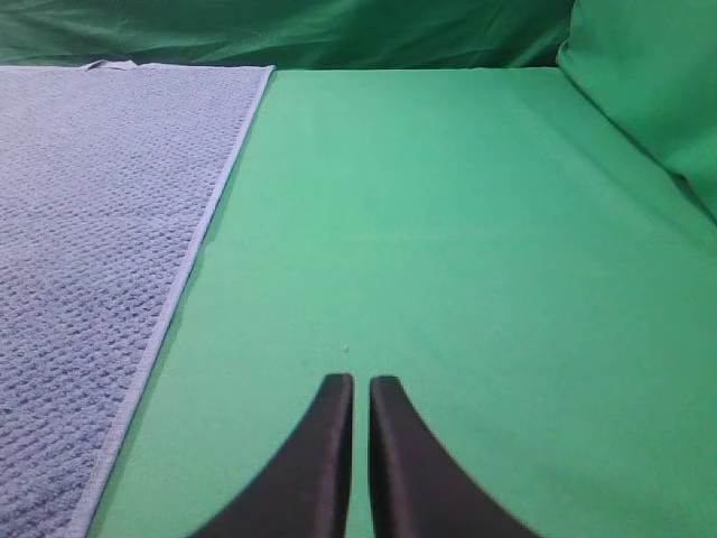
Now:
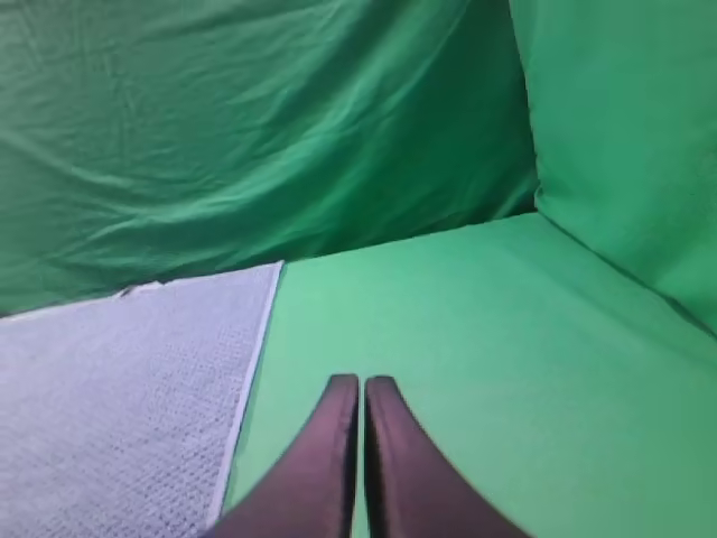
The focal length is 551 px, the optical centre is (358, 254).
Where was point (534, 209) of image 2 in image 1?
[555, 64]
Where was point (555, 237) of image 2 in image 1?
[571, 96]
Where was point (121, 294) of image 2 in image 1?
[89, 66]
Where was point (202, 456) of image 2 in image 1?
[167, 237]
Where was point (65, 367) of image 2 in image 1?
[23, 128]
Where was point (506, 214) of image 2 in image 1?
[525, 64]
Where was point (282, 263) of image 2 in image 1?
[273, 69]
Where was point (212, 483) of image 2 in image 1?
[176, 264]
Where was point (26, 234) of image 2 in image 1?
out of view
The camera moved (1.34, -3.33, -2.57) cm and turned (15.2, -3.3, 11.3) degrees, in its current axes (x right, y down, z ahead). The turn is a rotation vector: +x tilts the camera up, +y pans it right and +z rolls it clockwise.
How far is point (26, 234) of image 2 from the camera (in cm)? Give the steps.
In image 1: out of view, so can't triangulate
Depth ≈ 76.9 cm
